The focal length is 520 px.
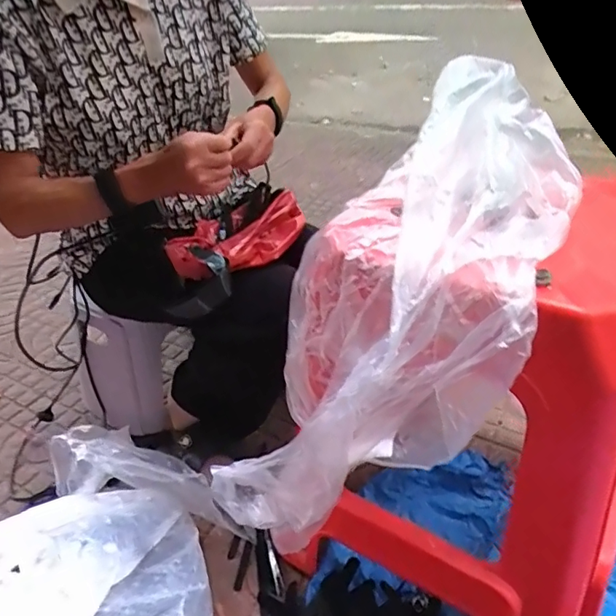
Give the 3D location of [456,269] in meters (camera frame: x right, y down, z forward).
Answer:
(0.118, -0.031, 0.414)

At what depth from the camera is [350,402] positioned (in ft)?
1.483

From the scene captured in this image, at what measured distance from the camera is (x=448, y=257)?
0.419 m

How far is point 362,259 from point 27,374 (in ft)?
3.130

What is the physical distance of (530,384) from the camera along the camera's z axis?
42.8cm

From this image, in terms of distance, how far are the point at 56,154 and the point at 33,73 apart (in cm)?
11.3

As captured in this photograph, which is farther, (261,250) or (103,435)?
(103,435)

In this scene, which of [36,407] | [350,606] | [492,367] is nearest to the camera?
[492,367]

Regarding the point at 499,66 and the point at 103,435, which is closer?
the point at 499,66

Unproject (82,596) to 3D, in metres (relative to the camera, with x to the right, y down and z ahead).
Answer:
(-0.240, 0.308, 0.558)

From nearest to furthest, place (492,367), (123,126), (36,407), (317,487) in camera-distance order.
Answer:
1. (492,367)
2. (317,487)
3. (123,126)
4. (36,407)

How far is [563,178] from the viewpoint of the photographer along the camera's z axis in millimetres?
468

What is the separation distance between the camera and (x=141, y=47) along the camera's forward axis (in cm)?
77.0

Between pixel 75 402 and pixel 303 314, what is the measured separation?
2.361ft

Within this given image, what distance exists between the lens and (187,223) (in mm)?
875

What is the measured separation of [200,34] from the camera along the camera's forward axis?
850 mm

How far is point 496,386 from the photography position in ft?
1.376

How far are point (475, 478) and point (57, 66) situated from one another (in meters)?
0.869

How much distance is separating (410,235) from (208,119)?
22.13 inches

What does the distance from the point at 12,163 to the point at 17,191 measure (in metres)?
0.038

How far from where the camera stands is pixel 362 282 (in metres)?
0.483

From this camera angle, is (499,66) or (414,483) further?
(414,483)

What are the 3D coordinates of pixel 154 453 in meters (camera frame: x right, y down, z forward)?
(-0.234, 0.222, 0.795)
